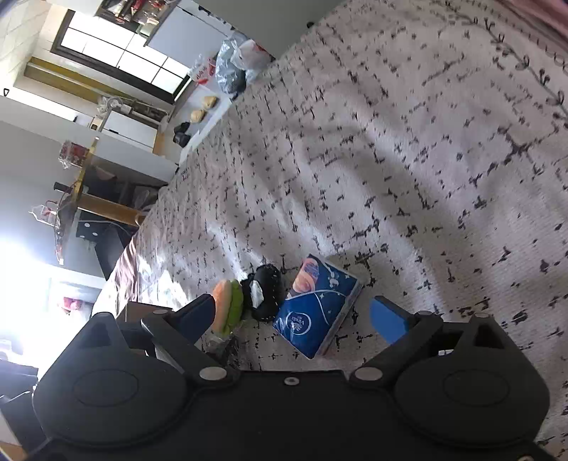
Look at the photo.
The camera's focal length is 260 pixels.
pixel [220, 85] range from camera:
138.6 centimeters
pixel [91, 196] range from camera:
88.5 centimeters
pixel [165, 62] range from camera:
229.6 centimeters
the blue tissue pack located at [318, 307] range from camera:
18.9 centimeters
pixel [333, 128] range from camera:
25.5 centimeters
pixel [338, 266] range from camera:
21.4 centimeters
